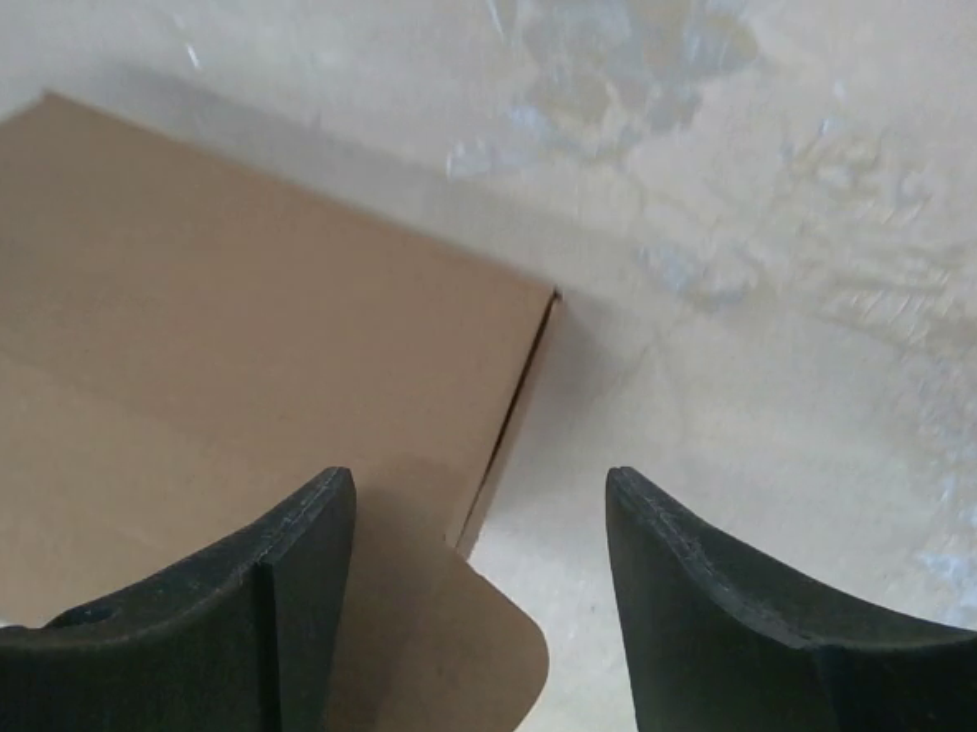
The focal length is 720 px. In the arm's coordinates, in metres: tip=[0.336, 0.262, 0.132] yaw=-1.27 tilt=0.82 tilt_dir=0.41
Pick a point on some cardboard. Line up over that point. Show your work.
Cardboard: at (99, 330)
Where the gripper would land: (489, 463)
Offset right in the image ≈ -0.095 m
Offset up in the image ≈ 0.032 m
Image right, in the arm's axes = (cos(yaw), sin(yaw)) = (cos(-1.27), sin(-1.27)) = (0.296, -0.955)
Image up, in the arm's axes = (-sin(yaw), cos(yaw)) = (0.955, 0.296)
Move = offset right * image right + offset up * image up = -0.095 * (0.296, -0.955) + 0.032 * (0.955, 0.296) = (0.002, 0.100) m
Goal = tip + move = (0.336, 0.262) + (0.002, 0.100) = (0.338, 0.362) m
Distance to move = sqrt(0.002^2 + 0.100^2) = 0.100 m
Lined up before moving (within 0.02 m)? 0.100 >= 0.02, so no
